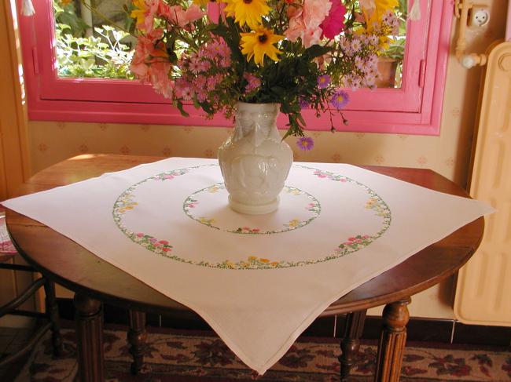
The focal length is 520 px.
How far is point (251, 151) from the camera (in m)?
1.214
